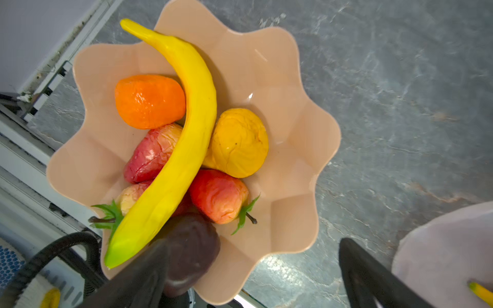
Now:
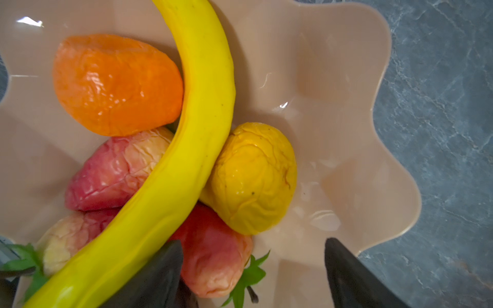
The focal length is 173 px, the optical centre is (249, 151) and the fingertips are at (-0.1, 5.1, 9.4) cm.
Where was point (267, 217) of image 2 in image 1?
[249, 158]
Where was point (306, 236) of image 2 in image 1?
[285, 180]
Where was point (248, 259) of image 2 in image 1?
[244, 196]
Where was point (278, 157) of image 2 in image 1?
[248, 123]
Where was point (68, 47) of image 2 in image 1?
[124, 83]
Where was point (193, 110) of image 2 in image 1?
[193, 104]
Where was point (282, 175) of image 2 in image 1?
[254, 134]
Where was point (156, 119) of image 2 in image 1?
[172, 115]
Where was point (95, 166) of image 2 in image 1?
[142, 150]
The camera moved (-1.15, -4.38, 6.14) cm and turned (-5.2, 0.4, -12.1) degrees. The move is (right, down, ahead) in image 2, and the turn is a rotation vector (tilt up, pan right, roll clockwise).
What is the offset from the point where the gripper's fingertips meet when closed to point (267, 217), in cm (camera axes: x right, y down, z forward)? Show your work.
Same point in image 1: (249, 158)
Lens distortion: small
Without the rotation = (249, 158) rotated by (5.2, -0.4, 12.1) degrees = (248, 142)
Parallax in y = 142 - 217 = -75 px
Pixels from centre = 142 - 151 = -9 px
Depth = (focal length · move down - pixels from centre · move ahead) / parallax = (173 · (-4.38) - (-9) · 6.14) / (-75) = (-757.74 - (-55.26)) / (-75) = -702.48 / (-75) = 9.4 cm
Right of the camera ≈ 1.0 cm
Down from the camera ≈ 3.3 cm
Offset = (right, down, depth) - fingertips = (1.0, 3.3, 9.4) - (-0.1, 5.1, 9.4) = (1.1, -1.8, 0.0) cm
Would the fingertips close on that exact spot? maybe
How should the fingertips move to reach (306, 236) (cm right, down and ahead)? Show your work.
Same point in image 1: (285, 180)
Lens distortion: small
Without the rotation = (285, 180) rotated by (5.2, -0.4, 12.1) degrees = (278, 171)
Parallax in y = 171 - 236 = -65 px
Pixels from centre = 171 - 151 = 20 px
Depth = (focal length · move down - pixels from centre · move ahead) / parallax = (173 · (-4.38) - 20 · 6.14) / (-65) = (-757.74 - 122.8) / (-65) = -880.54 / (-65) = 13.5 cm
Right of the camera ≈ 4.5 cm
Down from the camera ≈ 6.2 cm
Offset = (right, down, depth) - fingertips = (4.5, 6.2, 13.5) - (-0.1, 5.1, 9.4) = (4.6, 1.1, 4.1) cm
Would the fingertips close on that exact spot? no
